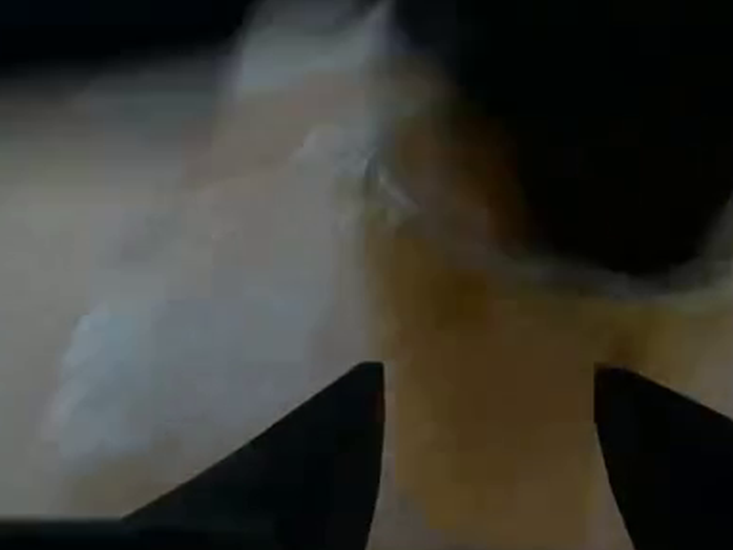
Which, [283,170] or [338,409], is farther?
[283,170]

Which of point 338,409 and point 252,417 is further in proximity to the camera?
point 252,417

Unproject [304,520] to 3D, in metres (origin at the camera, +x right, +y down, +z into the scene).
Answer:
(-0.006, 0.025, 0.062)

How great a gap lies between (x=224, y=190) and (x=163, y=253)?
2.08 inches

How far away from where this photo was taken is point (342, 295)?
0.866 feet

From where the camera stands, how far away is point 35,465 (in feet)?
0.687

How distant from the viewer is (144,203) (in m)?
0.318

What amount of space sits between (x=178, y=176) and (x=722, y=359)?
10.72 inches

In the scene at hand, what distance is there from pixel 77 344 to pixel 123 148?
151 millimetres

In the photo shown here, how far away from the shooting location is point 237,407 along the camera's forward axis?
8.84 inches

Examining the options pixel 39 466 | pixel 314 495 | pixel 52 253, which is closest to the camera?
pixel 314 495

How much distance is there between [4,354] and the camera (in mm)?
247

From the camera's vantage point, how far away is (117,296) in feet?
0.879

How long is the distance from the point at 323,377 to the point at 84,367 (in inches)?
3.49

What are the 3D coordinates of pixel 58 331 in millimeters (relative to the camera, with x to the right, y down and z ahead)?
(-120, 22, 254)

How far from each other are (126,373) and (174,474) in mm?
49

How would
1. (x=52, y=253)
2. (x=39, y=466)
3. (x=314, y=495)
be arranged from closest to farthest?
(x=314, y=495)
(x=39, y=466)
(x=52, y=253)

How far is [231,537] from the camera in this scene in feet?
0.153

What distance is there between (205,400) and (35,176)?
0.188 metres

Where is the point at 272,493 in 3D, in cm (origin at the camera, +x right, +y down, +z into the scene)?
(-0.9, 2.2, 6.3)

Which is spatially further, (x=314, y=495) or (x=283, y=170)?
(x=283, y=170)

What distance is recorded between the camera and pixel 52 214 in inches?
12.34

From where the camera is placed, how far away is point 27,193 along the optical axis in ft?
1.078
